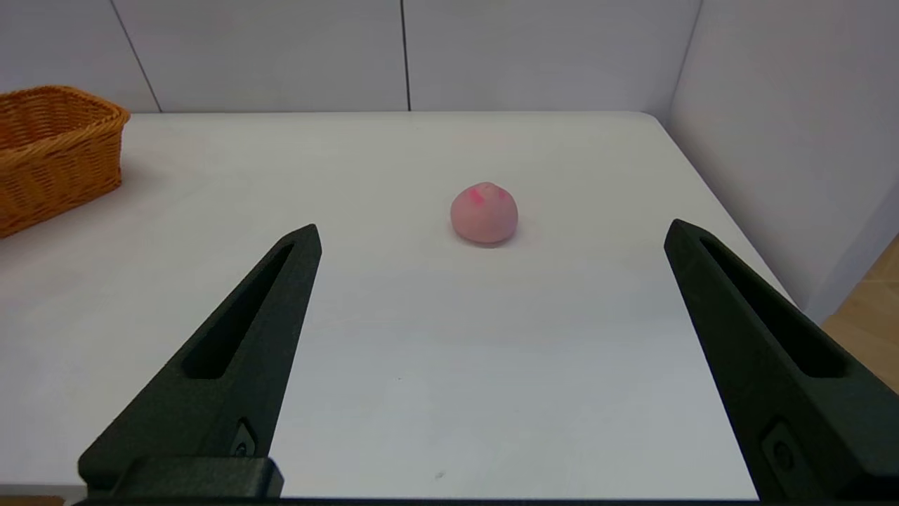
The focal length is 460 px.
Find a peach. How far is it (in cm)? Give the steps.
Pixel: (483, 213)
Edge pixels: (450, 214), (517, 214)
Size in pixels = 517 - 450 = 67 px
True size ≈ 6.1 cm
Distance = focal length * true size / size in pixels = 460 * 6.1 / 67 = 41.9 cm
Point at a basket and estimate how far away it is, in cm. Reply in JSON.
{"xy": [53, 150], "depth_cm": 43.1}
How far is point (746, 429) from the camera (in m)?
0.09
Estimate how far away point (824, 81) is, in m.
0.36
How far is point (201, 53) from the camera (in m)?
0.62
